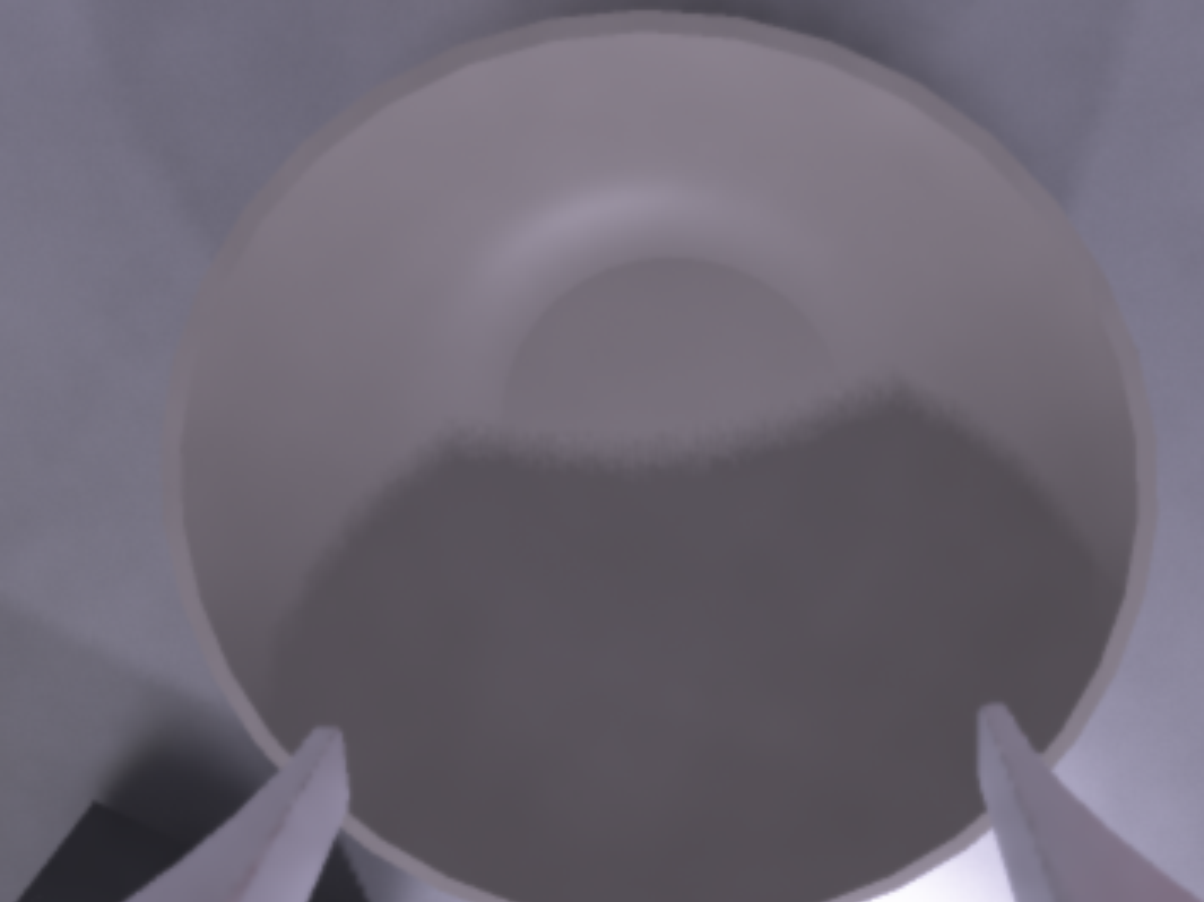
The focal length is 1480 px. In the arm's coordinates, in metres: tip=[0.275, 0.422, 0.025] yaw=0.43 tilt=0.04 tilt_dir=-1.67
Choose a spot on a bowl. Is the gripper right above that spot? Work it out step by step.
Bowl: at (659, 473)
Where the gripper would land: (703, 415)
Error right in the image ~ -0.008 m
Error up in the image ~ -0.011 m
Image right, in the arm's axes = (cos(yaw), sin(yaw)) = (cos(0.43), sin(0.43)) = (0.909, 0.417)
Image up, in the arm's axes = (-sin(yaw), cos(yaw)) = (-0.417, 0.909)
Move = error right * image right + error up * image up = -0.008 * (0.909, 0.417) + (-0.011) * (-0.417, 0.909) = (-0.003, -0.013) m
Goal = tip + move = (0.275, 0.422) + (-0.003, -0.013) = (0.272, 0.409) m
Length of the move = sqrt((-0.003)**2 + (-0.013)**2) = 0.013 m
Lined up (within 0.02 m)? 0.013 < 0.02, so yes
